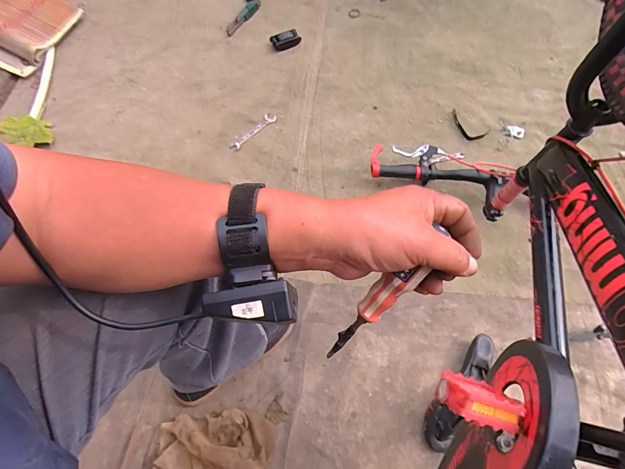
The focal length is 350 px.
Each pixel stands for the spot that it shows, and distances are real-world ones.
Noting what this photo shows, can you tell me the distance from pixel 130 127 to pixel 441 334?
0.958m

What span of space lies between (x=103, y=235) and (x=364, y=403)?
612 millimetres

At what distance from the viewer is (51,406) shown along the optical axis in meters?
0.313

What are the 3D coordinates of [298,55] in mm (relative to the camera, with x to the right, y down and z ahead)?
(-39, -507, 987)

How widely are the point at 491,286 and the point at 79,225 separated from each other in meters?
0.754

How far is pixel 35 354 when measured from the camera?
11.80 inches

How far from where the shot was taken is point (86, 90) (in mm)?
1009

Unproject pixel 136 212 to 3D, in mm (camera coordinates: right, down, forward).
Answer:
(-125, -16, 246)

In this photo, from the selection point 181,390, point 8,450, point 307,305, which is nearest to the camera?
point 8,450

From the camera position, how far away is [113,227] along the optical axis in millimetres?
240

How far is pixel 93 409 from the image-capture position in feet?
1.129

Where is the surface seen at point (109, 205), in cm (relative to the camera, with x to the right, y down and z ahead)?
(-14.1, -2.0, 24.2)

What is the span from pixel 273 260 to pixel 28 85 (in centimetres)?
115.7

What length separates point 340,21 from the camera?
1.007 metres

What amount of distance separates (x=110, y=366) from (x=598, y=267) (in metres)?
0.537

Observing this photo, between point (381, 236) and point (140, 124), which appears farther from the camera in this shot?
point (140, 124)

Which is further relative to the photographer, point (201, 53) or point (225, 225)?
point (201, 53)

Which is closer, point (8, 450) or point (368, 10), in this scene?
point (8, 450)

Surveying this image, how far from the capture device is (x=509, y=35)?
0.992m

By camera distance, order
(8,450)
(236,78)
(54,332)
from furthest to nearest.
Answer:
1. (236,78)
2. (54,332)
3. (8,450)

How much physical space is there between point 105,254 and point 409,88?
90.8cm

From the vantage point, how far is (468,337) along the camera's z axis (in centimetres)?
72.4

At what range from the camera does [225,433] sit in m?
0.619
